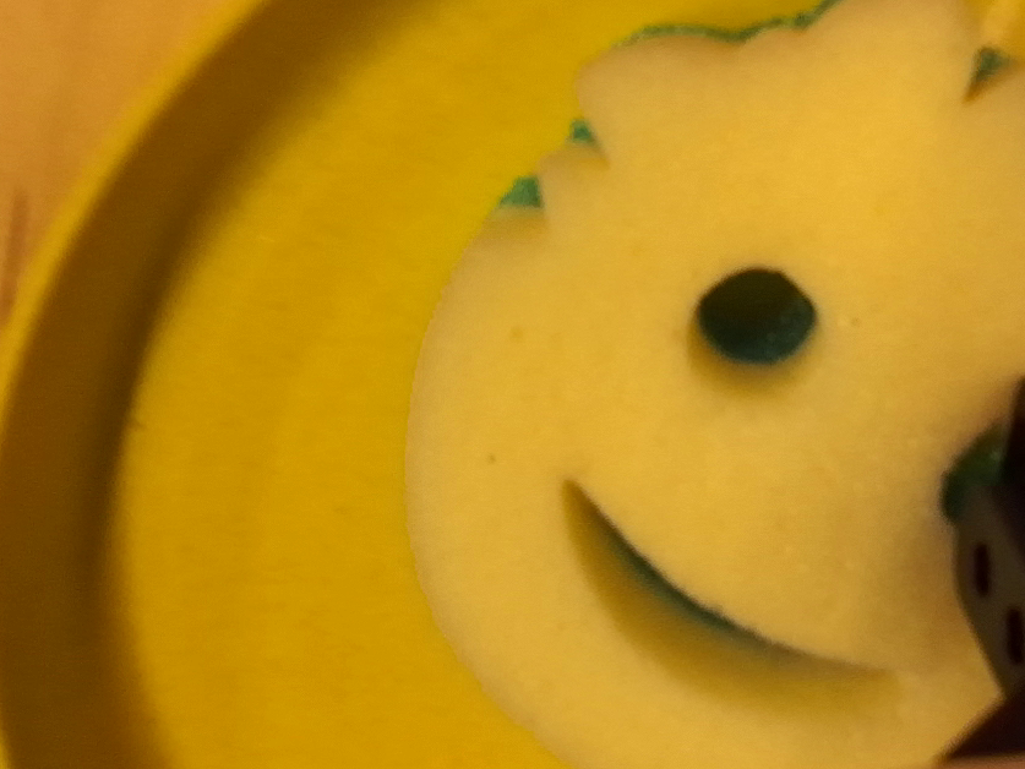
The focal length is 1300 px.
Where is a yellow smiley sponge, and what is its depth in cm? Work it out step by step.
Position in the image: (833, 234)
Opposite edges: (551, 749), (1003, 55)
Span in the image = √((1003 − 551)² + (749 − 55)²) = 828 px
Real span ≈ 10.1 cm
Depth = focal length × real span ÷ span in the image = 1300 × 10.1 ÷ 828 = 15.9 cm
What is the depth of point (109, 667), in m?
0.203
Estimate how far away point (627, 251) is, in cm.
15.2
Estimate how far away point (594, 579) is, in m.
0.165
